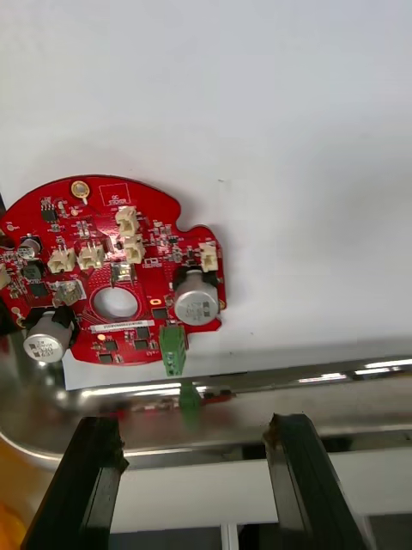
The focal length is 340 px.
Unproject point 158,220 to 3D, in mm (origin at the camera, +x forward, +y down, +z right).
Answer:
(123, -17, -14)

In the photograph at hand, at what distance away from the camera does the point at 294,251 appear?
13.8cm

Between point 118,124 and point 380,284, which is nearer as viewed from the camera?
point 118,124

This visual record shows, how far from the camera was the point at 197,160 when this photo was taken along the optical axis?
125mm

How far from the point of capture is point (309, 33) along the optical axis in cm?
11.1

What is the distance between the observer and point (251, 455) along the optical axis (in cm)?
13.7

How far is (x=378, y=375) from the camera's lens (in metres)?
0.151

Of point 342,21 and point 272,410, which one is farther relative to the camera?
point 272,410

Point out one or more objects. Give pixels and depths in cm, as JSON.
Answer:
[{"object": "circuit board", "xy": [115, 275], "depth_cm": 13.3}]

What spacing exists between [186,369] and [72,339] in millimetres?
54

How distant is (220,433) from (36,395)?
0.282ft

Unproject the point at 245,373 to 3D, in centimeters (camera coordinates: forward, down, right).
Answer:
(16.1, 5.1, 2.3)

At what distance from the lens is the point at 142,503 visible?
0.655ft

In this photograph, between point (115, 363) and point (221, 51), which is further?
point (115, 363)

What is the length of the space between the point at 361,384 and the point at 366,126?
4.25 inches

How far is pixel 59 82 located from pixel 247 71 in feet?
0.213

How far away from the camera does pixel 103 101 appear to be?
11.8 cm

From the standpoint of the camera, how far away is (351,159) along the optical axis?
125mm
